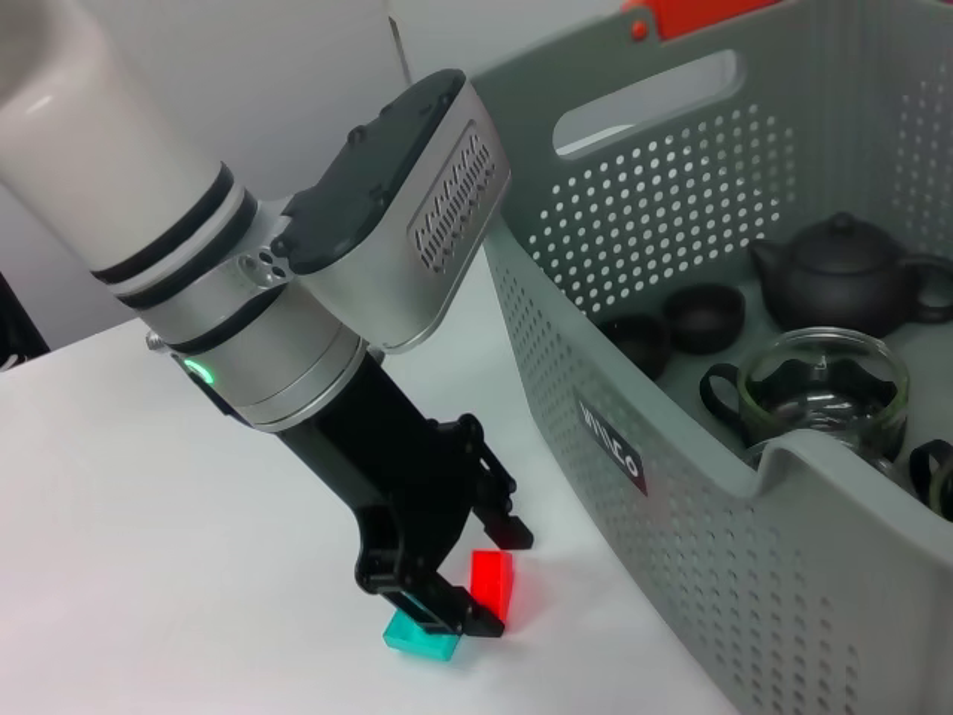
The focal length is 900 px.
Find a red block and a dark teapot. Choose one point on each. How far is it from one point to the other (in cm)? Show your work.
Red block: at (490, 589), depth ≈ 40.8 cm
Dark teapot: at (842, 276), depth ≈ 48.4 cm
Difference across the image ≈ 23.9 cm
Depth difference = 48.4 - 40.8 = 7.6 cm
Straight-line distance = √(difference across the image² + depth difference²) = √(23.9² + 7.6²) = 25.1 cm
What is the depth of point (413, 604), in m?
0.358
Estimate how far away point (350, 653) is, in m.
0.419
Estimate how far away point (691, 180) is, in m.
0.511
